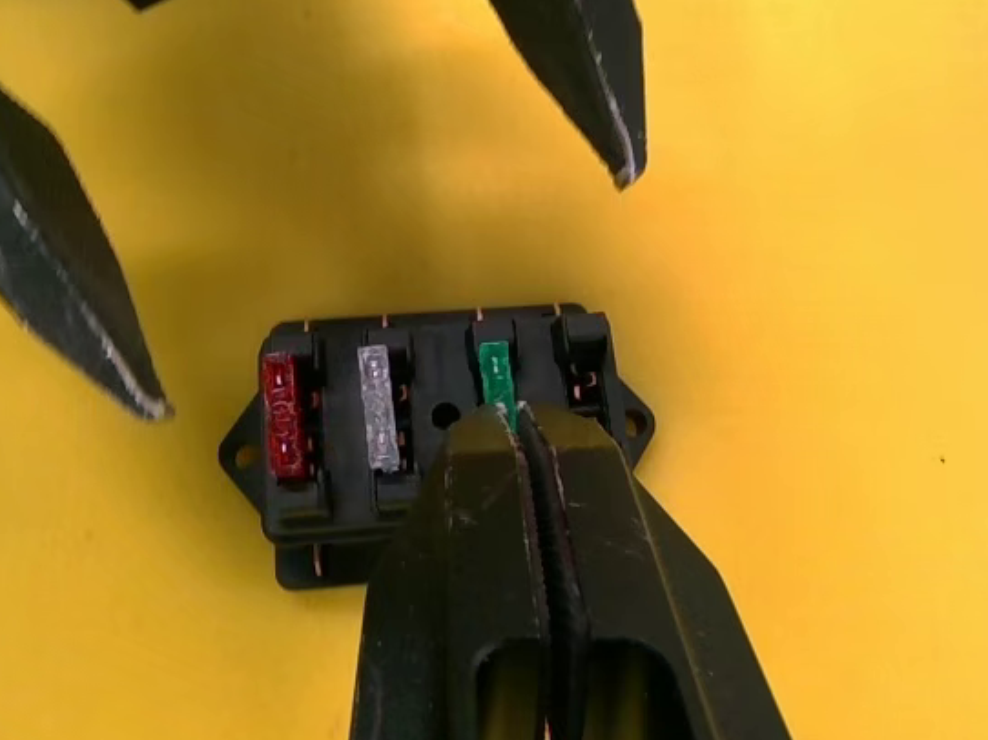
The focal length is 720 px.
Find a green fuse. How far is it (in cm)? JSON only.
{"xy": [493, 352], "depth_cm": 12.6}
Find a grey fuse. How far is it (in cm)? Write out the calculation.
Location: (383, 454)
Opposite edges: (370, 345), (385, 470)
Size in pixels = sqrt((385 - 370)^2 + (470 - 345)^2) = 126 px
Physical size ≈ 2.3 cm
Depth = focal length * physical size / size in pixels = 720 * 2.3 / 126 = 13.1 cm
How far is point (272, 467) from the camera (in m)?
0.119
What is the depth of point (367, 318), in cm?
13.7
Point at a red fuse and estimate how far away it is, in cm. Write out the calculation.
Location: (277, 367)
Opposite edges: (275, 353), (290, 480)
Size in pixels = sqrt((290 - 275)^2 + (480 - 353)^2) = 128 px
Physical size ≈ 2.2 cm
Depth = focal length * physical size / size in pixels = 720 * 2.2 / 128 = 12.4 cm
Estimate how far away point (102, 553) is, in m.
0.136
